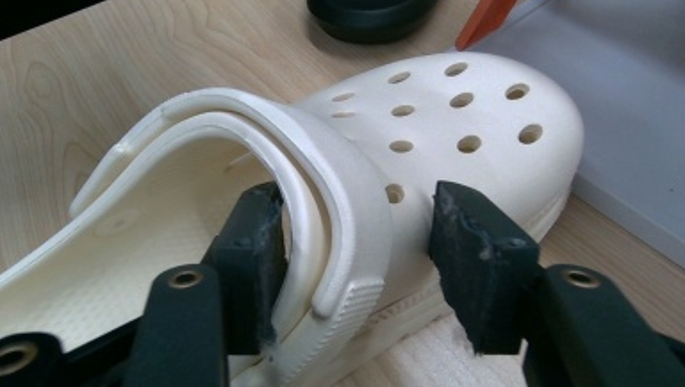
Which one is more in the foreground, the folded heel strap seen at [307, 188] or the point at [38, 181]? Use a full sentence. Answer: From the camera's viewpoint, the closer of the folded heel strap seen at [307, 188] and the point at [38, 181] is the folded heel strap seen at [307, 188].
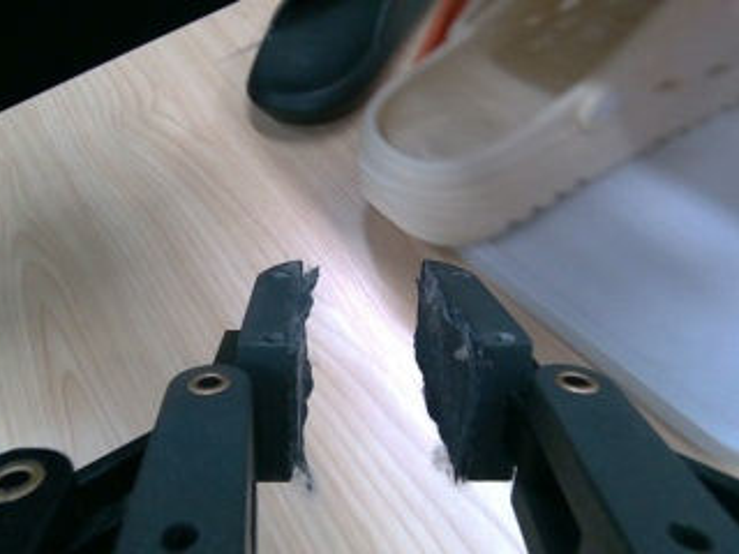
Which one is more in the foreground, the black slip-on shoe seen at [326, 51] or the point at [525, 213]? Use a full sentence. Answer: From the camera's viewpoint, the closer of the black slip-on shoe seen at [326, 51] and the point at [525, 213] is the point at [525, 213].
